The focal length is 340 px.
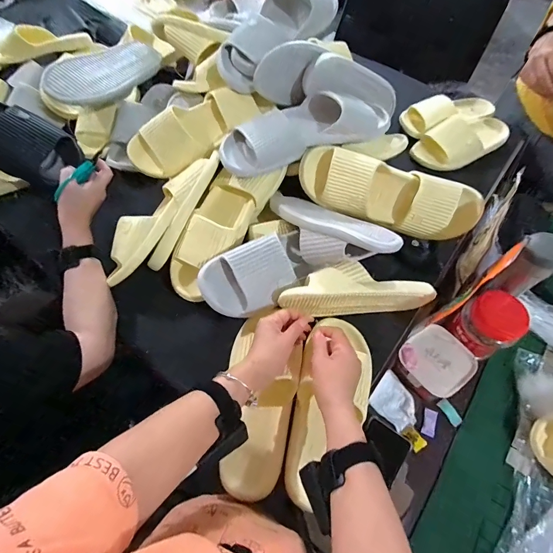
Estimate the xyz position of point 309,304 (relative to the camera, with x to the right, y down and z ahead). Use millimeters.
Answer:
(50, 42, 518)

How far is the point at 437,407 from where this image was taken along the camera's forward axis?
24.53 inches

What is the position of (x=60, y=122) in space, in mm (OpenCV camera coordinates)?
(-490, -350, 779)

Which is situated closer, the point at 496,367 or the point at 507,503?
the point at 507,503

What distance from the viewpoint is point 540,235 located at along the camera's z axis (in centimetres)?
55.2

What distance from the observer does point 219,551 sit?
0.966 feet

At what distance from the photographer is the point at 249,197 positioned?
0.615 metres

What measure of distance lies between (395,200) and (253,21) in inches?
16.37

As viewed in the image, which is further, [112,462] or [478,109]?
[478,109]

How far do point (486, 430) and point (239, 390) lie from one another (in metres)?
0.481

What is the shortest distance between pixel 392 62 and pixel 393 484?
1.285 m

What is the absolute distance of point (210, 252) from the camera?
584 mm

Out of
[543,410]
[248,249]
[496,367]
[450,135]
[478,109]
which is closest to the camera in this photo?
[248,249]

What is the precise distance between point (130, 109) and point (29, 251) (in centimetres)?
64.8

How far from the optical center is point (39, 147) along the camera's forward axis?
2.129 feet

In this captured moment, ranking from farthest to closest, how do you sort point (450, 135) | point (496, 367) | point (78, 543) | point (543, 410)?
1. point (450, 135)
2. point (496, 367)
3. point (543, 410)
4. point (78, 543)

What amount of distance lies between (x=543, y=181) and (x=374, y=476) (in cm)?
87.6

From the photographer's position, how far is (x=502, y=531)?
20.73 inches

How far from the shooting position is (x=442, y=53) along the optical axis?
109.0cm

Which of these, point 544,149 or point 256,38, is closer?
point 256,38

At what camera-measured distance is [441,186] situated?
58.6 centimetres

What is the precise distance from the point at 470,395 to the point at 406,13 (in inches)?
45.43

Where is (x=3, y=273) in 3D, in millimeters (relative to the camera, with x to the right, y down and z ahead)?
(-842, -8, 1060)
